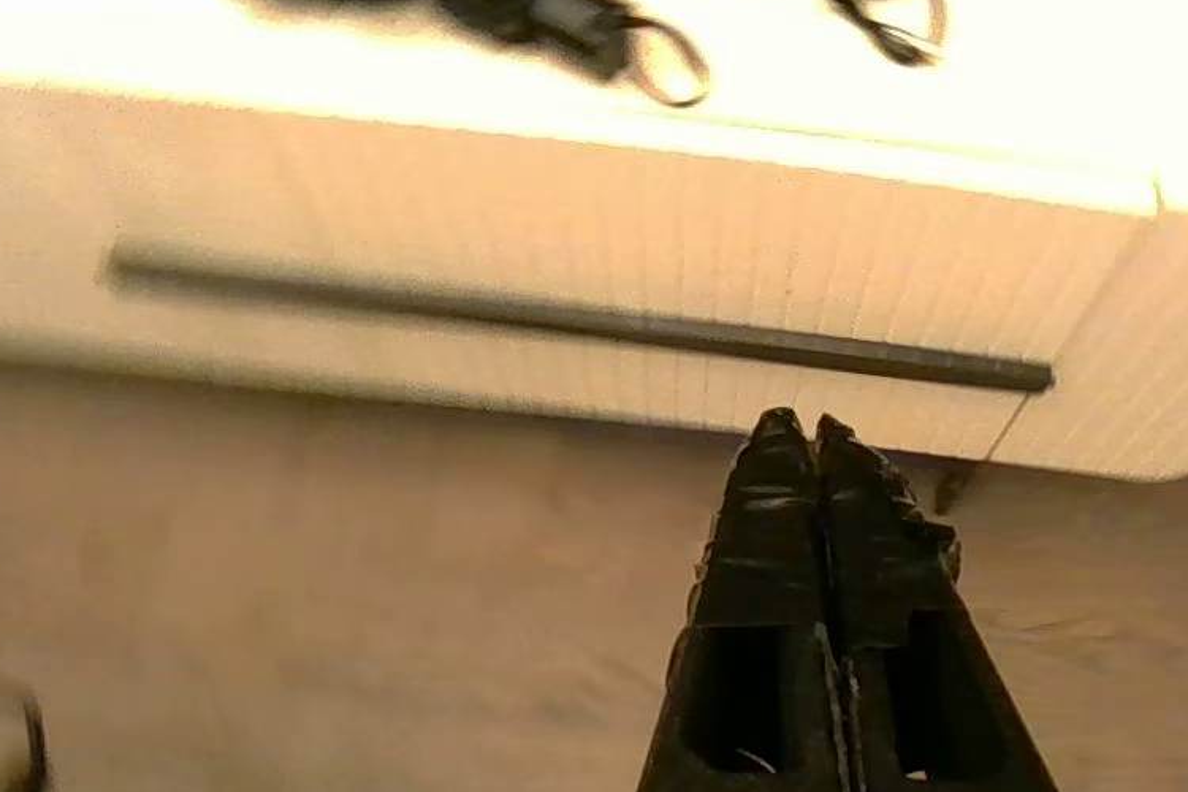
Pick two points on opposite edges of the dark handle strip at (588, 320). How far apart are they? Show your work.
Real size ≈ 58.1 cm
Edge pixels: (108, 264), (1052, 375)
Apparent size = √((1052 - 108)² + (375 - 264)²) = 951 px
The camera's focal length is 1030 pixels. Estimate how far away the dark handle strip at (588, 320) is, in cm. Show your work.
Depth = focal length · real size / apparent size = 1030 · 58.1 / 951 = 62.9 cm
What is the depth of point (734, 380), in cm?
69.6
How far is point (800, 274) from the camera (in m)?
0.581
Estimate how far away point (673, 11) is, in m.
0.524
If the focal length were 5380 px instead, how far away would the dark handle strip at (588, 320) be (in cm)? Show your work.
Depth = focal length · real size / apparent size = 5380 · 58.1 / 951 = 328.7 cm
